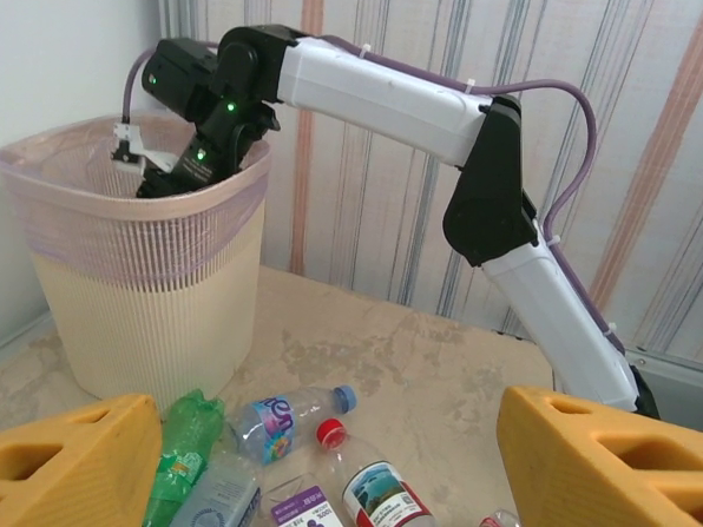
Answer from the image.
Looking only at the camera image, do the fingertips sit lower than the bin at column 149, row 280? yes
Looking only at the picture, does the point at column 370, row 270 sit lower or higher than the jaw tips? higher
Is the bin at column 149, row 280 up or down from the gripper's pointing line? down
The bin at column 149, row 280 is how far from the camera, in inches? approximately 17.1 inches
